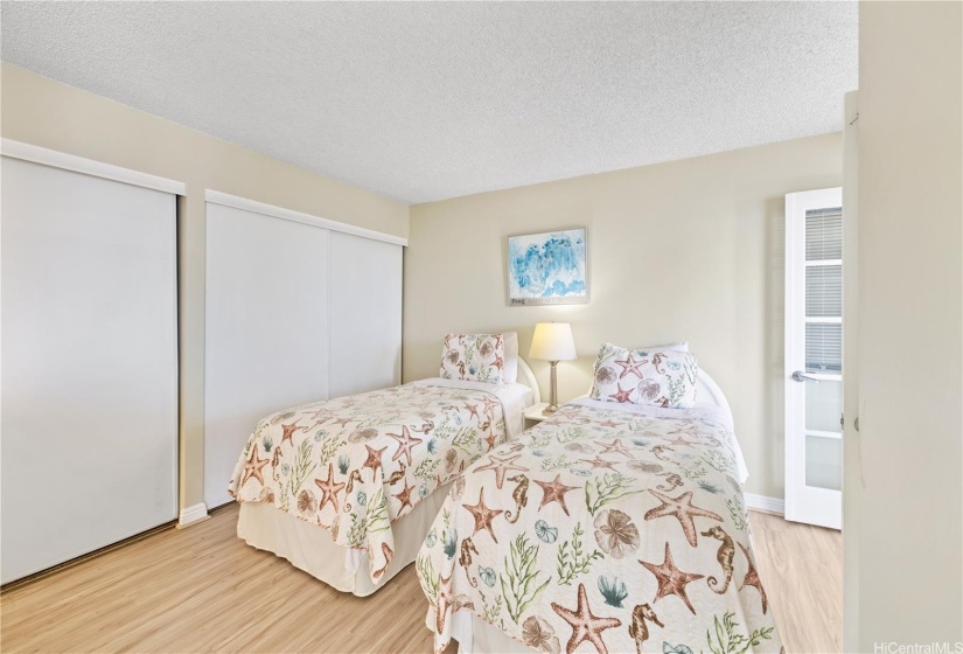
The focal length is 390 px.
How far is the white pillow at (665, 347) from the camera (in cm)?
277.1
